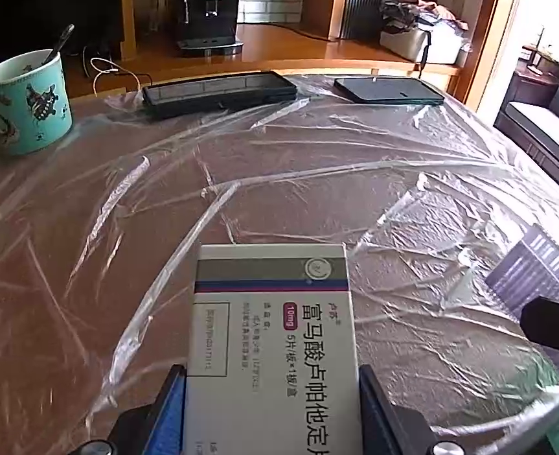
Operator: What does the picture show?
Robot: A gripper holds a white medicine box with Chinese text over a table covered in clear plastic, with a mug and dark flat objects toward the back.
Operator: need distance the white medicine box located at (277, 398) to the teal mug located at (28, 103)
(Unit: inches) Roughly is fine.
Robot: 13 in
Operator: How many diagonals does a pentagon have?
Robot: A pentagon has five diagonals.
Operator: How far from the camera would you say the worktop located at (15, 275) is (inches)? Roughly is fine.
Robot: 9 in
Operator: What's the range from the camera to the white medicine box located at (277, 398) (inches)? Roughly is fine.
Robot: 4 in
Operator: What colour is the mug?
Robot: Teal, with dark markings.
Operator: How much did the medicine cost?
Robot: Can't tell from the photo.
